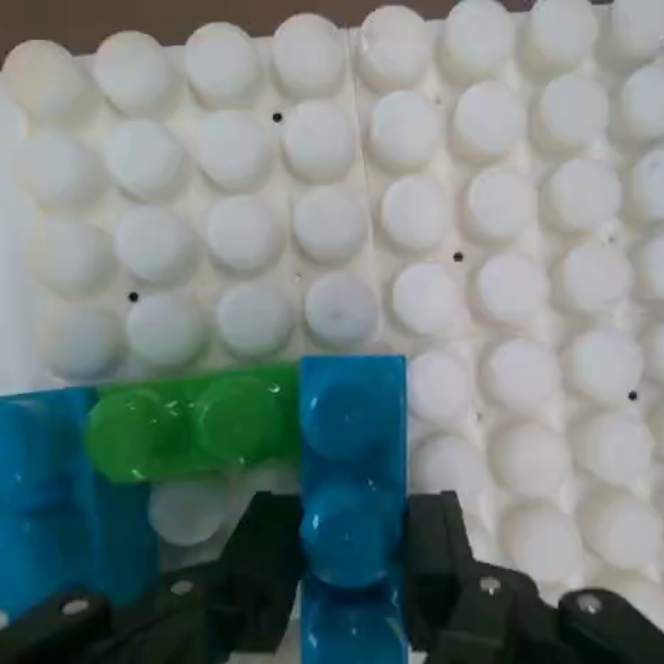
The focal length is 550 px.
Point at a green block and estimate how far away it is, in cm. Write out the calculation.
Location: (233, 418)
Endpoints: (188, 379), (200, 471)
Size in the image = √((200 − 188)² + (471 − 379)²) = 93 px
Real size ≈ 2.8 cm
Distance from the camera = focal length × real size ÷ size in the image = 550 × 2.8 ÷ 93 = 16.6 cm
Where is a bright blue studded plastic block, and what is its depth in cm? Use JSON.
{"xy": [353, 394], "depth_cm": 13.0}
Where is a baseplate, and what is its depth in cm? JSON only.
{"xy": [565, 361], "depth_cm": 20.6}
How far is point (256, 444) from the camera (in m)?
0.16
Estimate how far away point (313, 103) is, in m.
0.20
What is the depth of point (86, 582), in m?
0.16
